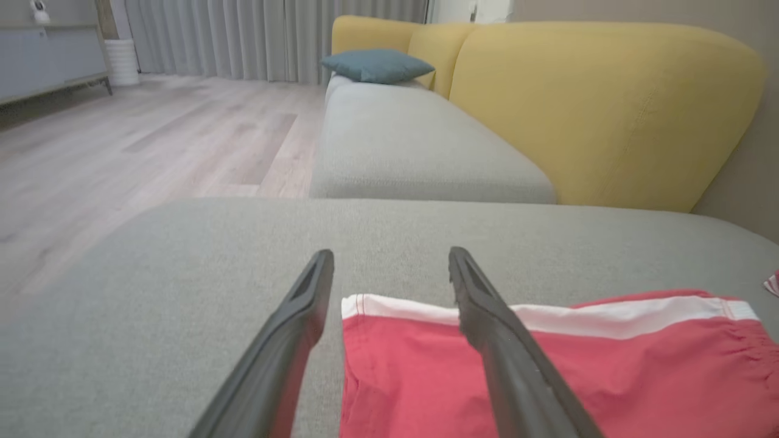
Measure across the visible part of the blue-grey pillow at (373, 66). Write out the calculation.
Actual size ≈ 60.4 cm
Opposite edges: (325, 66), (432, 66)
Size in pixels = 432 - 325 = 107 px
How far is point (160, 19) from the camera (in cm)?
285.2
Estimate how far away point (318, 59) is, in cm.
325.9
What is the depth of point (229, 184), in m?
1.217
